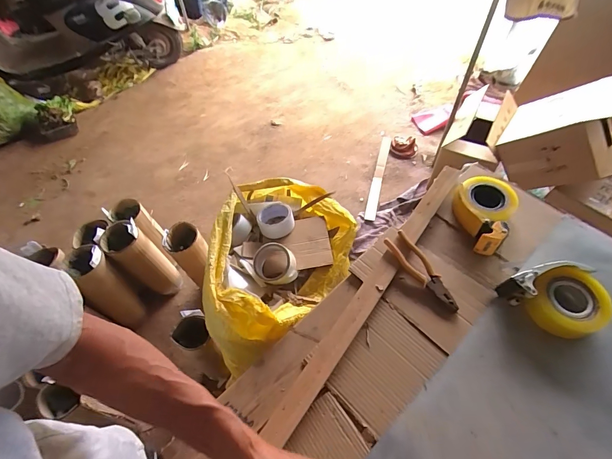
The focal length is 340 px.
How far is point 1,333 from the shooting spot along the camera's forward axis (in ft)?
0.838

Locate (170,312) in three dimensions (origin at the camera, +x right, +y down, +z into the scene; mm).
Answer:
(-617, 377, 1512)

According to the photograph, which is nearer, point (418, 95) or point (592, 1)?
point (592, 1)

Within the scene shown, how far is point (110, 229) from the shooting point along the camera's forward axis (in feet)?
3.956

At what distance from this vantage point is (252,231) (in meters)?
0.869

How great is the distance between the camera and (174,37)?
8.021ft

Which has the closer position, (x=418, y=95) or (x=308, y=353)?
(x=308, y=353)

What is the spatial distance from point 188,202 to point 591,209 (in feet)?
6.059

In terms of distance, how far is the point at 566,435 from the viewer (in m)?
0.541

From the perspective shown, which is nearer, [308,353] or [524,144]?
[308,353]

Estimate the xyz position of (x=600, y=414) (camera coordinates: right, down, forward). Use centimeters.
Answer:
(47.9, 30.1, 55.5)

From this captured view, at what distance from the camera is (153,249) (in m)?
1.282

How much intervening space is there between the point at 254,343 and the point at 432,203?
0.505m

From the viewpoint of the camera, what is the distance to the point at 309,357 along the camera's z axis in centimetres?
62.1

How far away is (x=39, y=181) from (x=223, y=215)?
1895 mm

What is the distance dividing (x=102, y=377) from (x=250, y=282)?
437 millimetres

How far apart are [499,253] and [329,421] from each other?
0.479 m

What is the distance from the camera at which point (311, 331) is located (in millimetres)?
664

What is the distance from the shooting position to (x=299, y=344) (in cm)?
64.5

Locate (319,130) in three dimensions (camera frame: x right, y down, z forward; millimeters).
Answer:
(79, -599, 2057)

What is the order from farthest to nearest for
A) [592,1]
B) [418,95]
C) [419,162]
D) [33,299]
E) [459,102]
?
1. [418,95]
2. [419,162]
3. [459,102]
4. [592,1]
5. [33,299]

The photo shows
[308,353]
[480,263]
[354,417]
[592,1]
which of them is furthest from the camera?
[592,1]

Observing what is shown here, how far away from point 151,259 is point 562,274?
1.270 m
